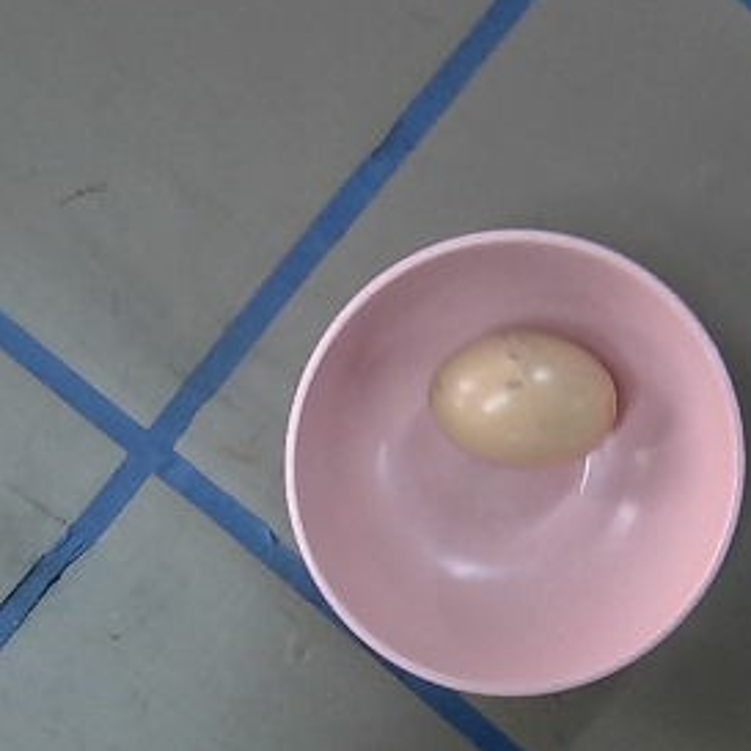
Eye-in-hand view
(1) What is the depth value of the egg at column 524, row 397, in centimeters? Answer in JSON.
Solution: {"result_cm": 37.0}
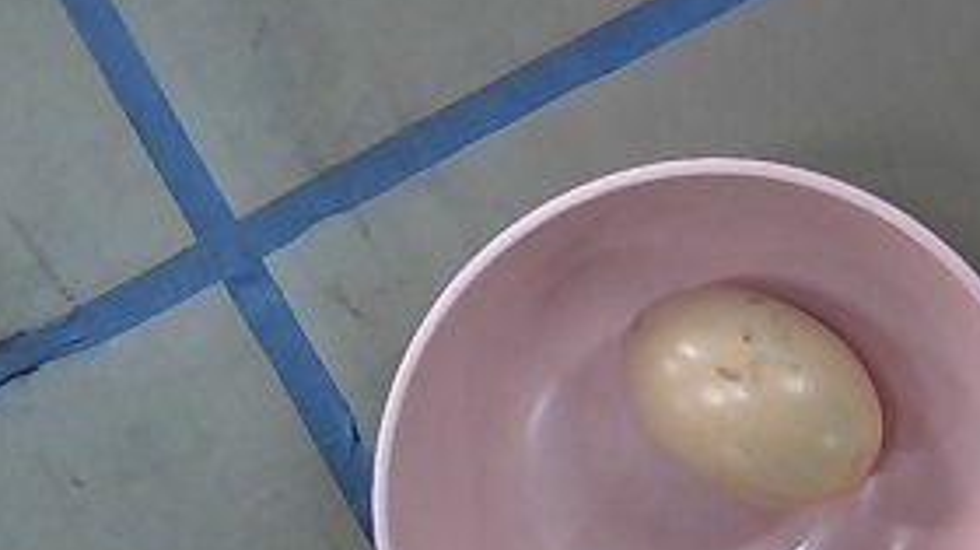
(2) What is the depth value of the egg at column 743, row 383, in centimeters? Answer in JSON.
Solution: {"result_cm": 30.3}
